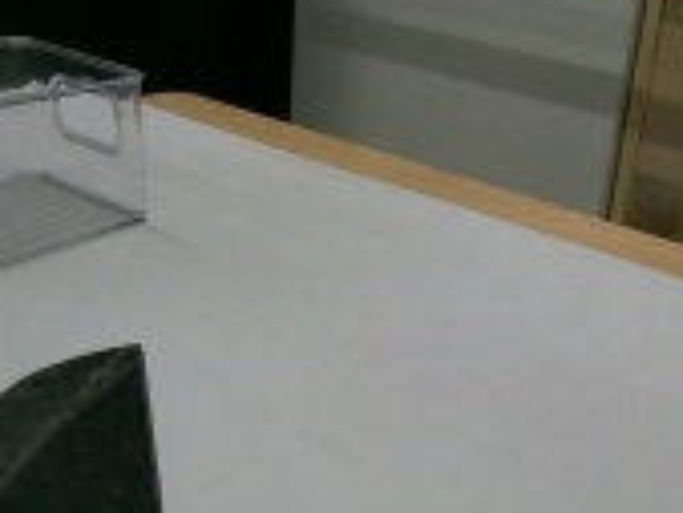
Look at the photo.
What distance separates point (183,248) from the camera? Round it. Looks like 44 cm.
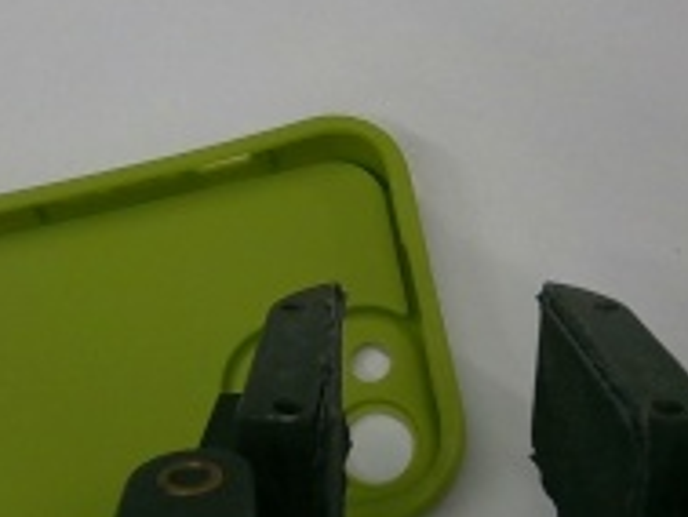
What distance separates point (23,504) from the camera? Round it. Looks like 14 cm.
